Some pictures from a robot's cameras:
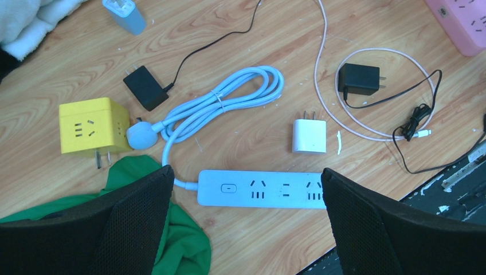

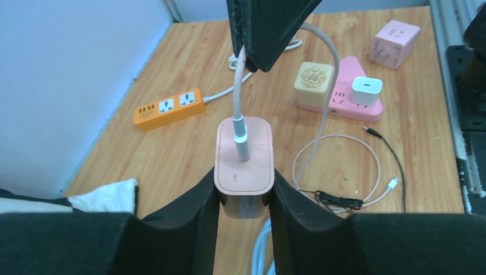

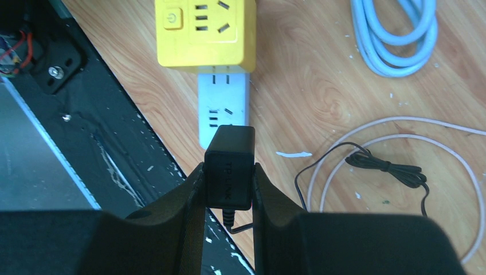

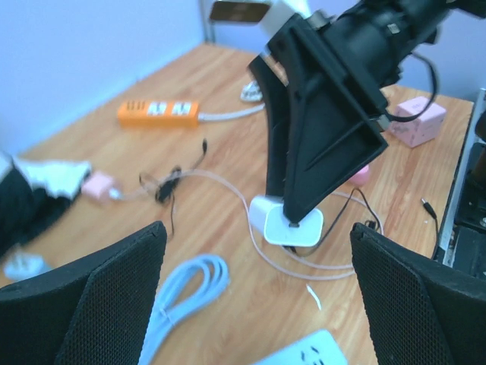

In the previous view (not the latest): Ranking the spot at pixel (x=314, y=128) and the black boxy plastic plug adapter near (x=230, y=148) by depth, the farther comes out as the spot at pixel (x=314, y=128).
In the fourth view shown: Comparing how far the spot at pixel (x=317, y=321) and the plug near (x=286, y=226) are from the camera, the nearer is the plug near (x=286, y=226).
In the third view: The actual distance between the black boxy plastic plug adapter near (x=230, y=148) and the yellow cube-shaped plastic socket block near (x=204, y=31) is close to 7.9 centimetres.
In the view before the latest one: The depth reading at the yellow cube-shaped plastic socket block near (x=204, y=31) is 15.5 centimetres.
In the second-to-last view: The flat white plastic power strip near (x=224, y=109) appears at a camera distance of 22.1 centimetres.
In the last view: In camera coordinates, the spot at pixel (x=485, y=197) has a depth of 45.9 centimetres.
